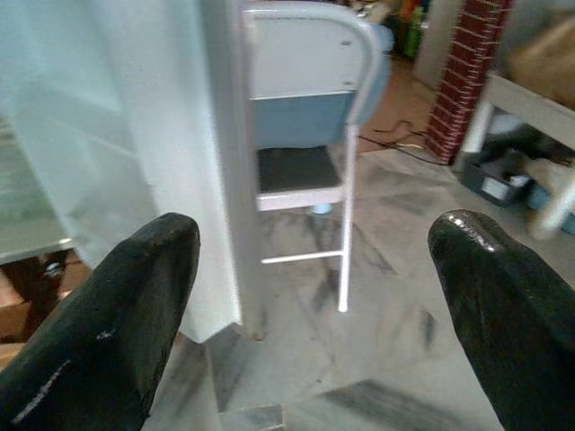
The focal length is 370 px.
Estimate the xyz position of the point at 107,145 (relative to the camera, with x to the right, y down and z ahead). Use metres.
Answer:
(-0.218, -0.081, 0.432)

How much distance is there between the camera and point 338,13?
52.3cm

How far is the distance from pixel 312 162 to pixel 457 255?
74.5 cm

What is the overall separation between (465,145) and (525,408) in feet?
5.10

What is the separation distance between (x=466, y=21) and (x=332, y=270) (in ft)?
3.31

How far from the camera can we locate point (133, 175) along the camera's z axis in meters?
0.41

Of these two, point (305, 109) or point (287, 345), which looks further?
point (287, 345)

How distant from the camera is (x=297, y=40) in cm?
54.5

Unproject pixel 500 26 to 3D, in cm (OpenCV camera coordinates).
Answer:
(71.6, -62.1, 119.5)

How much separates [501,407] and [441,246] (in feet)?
0.12

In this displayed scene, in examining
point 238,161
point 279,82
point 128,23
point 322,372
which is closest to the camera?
point 128,23

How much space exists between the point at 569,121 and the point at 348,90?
79.0 centimetres

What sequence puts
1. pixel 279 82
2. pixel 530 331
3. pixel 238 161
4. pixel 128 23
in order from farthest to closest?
pixel 279 82, pixel 238 161, pixel 128 23, pixel 530 331

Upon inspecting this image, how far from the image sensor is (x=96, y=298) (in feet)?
0.20

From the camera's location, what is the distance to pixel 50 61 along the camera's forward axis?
1.625ft

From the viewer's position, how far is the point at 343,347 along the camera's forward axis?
0.89 meters

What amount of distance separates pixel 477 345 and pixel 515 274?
0.065 ft

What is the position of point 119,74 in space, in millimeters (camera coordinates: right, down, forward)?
(-147, -120, 313)

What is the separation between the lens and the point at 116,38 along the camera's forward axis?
297mm

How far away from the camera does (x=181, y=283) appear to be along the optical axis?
0.293ft

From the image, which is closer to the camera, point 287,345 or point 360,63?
point 360,63

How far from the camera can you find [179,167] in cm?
39.5

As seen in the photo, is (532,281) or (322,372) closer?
(532,281)
